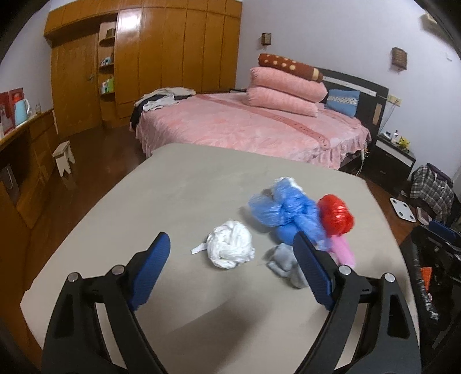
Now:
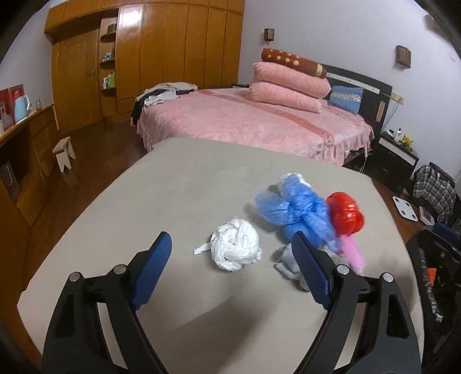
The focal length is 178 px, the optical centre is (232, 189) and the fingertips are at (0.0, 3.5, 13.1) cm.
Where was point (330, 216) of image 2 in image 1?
[320, 217]
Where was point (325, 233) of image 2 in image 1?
[314, 233]
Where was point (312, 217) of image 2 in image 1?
[302, 219]
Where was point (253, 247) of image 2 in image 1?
[246, 246]
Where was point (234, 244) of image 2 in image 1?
[228, 244]
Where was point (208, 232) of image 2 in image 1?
[205, 233]
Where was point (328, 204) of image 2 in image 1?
[318, 206]
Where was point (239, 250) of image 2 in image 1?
[233, 249]
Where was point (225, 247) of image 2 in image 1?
[220, 246]
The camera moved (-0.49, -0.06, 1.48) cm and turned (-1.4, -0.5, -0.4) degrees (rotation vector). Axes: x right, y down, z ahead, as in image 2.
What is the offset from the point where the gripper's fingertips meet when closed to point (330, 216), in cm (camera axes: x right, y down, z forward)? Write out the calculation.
In image 1: (320, 217)
Lens distortion: too large to triangulate
Depth by eye ≈ 19.9 cm
Right of the camera ≈ 12.4 cm
Down from the camera ≈ 3.4 cm
Offset = (right, down, depth) − fingertips = (12.4, 3.4, 19.9) − (0.0, 3.5, 13.1) = (12.4, -0.1, 6.8) cm
Between the fingers? no
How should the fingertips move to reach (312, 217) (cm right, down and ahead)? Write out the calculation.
In image 1: (302, 219)
Lens distortion: small
Without the rotation = (302, 219) rotated by (1.4, 0.5, 0.4) degrees = (303, 215)
Shift in x = 303 − 312 = -9 px, too small to triangulate
Depth by eye ≈ 19.4 cm
Right of the camera ≈ 9.6 cm
Down from the camera ≈ 3.4 cm
Offset = (right, down, depth) − fingertips = (9.6, 3.4, 19.4) − (0.0, 3.5, 13.1) = (9.6, -0.1, 6.3) cm
Between the fingers? no
